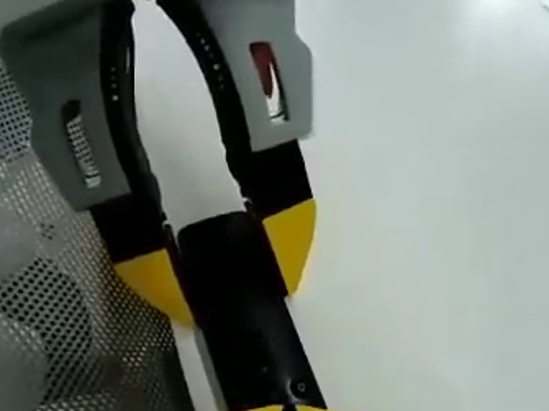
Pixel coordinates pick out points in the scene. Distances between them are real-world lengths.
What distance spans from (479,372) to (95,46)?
0.194m

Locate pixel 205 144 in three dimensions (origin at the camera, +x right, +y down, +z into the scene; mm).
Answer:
(-41, -36, 201)

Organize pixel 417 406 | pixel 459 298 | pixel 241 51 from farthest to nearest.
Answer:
pixel 459 298, pixel 417 406, pixel 241 51

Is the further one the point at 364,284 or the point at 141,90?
the point at 141,90

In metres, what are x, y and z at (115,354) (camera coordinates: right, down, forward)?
(-0.077, 0.069, 0.142)

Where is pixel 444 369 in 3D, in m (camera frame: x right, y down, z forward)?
(0.078, 0.073, 0.130)

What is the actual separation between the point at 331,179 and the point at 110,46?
130mm

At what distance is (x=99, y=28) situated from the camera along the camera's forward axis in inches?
2.96

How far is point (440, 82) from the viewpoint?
0.227 metres

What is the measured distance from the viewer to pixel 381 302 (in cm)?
14.9

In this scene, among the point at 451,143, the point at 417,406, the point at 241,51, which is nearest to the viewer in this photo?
the point at 241,51

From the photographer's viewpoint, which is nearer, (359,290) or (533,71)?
(359,290)

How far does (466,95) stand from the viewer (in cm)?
22.0

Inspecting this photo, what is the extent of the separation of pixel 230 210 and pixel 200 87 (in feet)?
0.342

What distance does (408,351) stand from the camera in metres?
0.136

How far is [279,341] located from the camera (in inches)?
5.12

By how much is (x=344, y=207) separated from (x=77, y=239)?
14.4 centimetres

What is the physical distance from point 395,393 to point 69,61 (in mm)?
170

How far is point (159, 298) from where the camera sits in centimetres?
12.4

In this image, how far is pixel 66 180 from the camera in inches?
3.64

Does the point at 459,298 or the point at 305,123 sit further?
the point at 459,298

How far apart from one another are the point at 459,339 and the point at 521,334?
0.039 metres

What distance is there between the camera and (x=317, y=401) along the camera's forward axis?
0.118 meters
